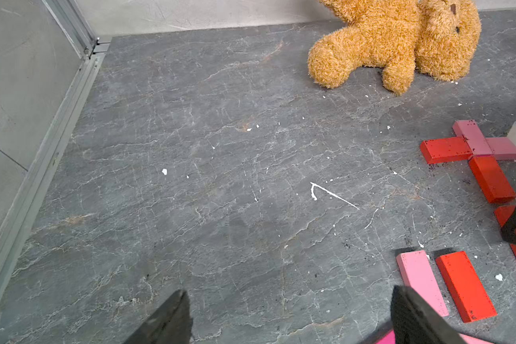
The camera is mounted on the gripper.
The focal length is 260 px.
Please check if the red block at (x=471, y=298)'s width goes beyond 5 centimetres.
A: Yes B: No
B
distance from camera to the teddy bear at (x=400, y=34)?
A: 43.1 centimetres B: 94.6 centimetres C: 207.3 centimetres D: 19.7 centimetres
A
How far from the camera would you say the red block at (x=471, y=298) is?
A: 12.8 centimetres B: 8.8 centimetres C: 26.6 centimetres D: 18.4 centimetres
C
